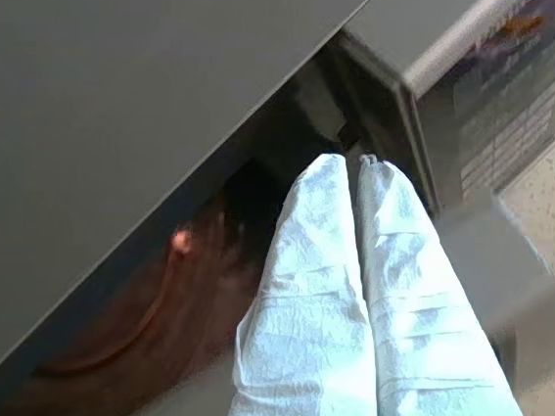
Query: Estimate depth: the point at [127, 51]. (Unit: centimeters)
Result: 16.3 cm
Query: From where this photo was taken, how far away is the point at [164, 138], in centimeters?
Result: 15.7 cm
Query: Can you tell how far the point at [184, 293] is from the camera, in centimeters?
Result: 43.2 cm
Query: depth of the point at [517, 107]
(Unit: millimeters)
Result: 273 mm
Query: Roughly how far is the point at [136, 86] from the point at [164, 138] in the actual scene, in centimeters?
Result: 1.6 cm
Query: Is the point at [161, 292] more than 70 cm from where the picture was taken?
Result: No
